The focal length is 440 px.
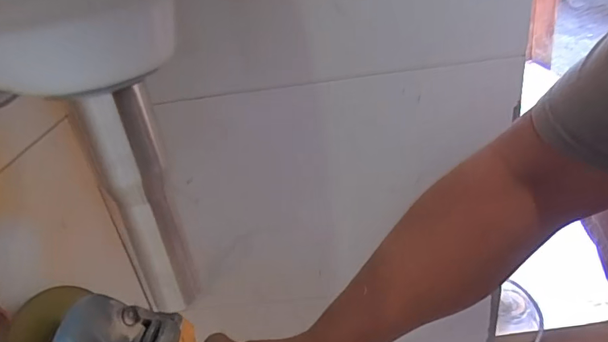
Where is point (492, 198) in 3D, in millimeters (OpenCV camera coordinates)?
(150, 21, 346)

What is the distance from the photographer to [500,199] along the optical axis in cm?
34.4

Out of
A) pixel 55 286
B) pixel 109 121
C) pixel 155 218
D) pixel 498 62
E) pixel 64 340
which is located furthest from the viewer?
pixel 498 62

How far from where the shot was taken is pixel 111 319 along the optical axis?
1.129ft

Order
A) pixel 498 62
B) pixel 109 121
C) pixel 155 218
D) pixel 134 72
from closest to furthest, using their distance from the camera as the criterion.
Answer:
1. pixel 134 72
2. pixel 109 121
3. pixel 155 218
4. pixel 498 62

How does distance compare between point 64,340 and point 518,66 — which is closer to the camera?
point 64,340

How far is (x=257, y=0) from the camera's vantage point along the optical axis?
0.39 meters

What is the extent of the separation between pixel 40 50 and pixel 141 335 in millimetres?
257

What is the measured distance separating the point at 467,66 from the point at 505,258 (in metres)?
0.20

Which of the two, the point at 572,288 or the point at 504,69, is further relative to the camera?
the point at 572,288

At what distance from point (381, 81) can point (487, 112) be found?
0.399 feet

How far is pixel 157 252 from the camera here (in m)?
0.26

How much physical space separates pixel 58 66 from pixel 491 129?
42.8 centimetres

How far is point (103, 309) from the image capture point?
35.0 cm

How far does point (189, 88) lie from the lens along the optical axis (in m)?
0.45

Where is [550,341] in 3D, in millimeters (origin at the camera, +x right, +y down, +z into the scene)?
(451, 311, 800)

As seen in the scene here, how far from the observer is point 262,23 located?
0.42 metres

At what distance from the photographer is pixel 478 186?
351 millimetres

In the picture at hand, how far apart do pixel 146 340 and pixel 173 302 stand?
3.84 inches

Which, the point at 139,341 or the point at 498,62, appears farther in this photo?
the point at 498,62

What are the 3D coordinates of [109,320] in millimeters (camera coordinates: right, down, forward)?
(-153, 117, 342)

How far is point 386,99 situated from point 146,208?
29.8 centimetres

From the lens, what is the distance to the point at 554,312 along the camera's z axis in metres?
0.82
